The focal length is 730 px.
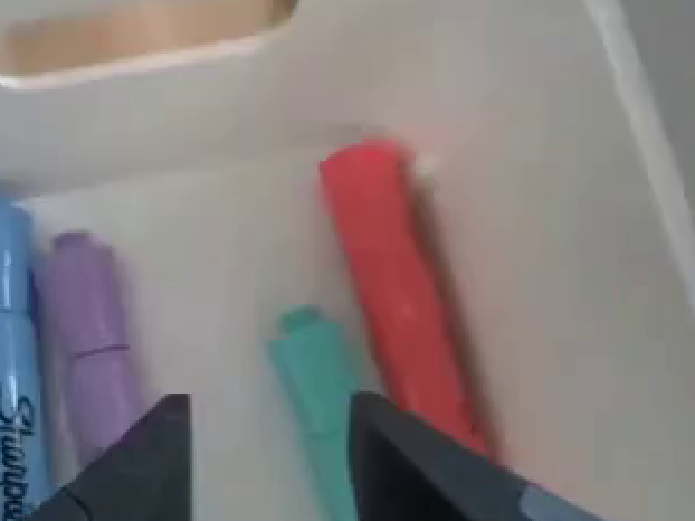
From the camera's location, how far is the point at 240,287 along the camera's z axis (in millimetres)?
172

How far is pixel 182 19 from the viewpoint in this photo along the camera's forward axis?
0.630ft

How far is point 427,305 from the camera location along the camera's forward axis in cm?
16.5

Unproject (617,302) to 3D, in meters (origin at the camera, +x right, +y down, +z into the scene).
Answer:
(0.044, 0.007, 0.132)

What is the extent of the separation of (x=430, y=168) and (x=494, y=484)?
104 millimetres

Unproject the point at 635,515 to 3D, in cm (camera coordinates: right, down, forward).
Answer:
(4.9, 4.5, 13.5)

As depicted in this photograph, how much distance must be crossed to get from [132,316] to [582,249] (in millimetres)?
94

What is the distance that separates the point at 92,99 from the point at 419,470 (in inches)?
3.78

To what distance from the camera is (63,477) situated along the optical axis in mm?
148

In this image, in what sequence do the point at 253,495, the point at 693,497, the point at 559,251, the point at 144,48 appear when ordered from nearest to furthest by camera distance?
the point at 693,497 → the point at 559,251 → the point at 253,495 → the point at 144,48

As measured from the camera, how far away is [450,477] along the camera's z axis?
0.079 metres

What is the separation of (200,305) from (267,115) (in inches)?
1.82

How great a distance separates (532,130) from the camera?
14.5 centimetres

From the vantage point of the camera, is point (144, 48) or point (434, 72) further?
point (144, 48)

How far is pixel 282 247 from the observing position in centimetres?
17.5

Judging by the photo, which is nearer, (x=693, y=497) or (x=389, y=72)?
(x=693, y=497)

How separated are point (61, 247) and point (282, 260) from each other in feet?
0.170

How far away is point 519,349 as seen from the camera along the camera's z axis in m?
0.159

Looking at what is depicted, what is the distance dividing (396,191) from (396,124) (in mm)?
15

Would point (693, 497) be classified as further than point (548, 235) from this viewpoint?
No

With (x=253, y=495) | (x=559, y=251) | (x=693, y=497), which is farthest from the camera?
(x=253, y=495)

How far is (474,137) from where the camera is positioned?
0.527 ft

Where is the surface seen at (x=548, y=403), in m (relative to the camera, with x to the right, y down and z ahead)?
(0.039, 0.029, 0.153)
